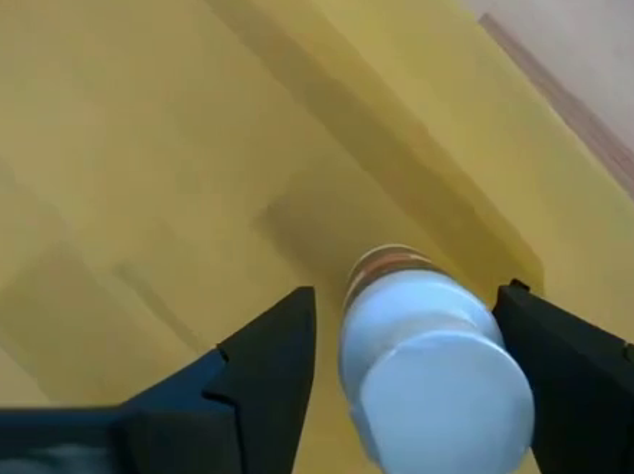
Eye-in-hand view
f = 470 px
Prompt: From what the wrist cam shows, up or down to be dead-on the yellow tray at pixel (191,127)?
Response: up

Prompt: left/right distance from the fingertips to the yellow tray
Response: left by 2.9 inches

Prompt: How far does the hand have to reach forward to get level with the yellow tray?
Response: 2.8 inches

